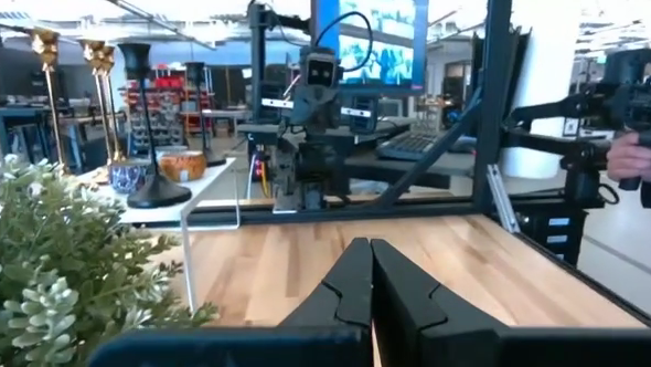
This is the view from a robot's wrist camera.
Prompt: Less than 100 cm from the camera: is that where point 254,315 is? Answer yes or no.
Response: Yes.

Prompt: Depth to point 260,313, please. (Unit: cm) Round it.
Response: 45 cm.

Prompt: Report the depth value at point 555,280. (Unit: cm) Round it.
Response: 50 cm.

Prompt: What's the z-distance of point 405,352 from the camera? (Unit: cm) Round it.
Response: 7 cm.

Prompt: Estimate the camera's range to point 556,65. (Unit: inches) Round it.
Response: 48 in.

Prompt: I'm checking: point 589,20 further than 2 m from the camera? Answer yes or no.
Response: No.

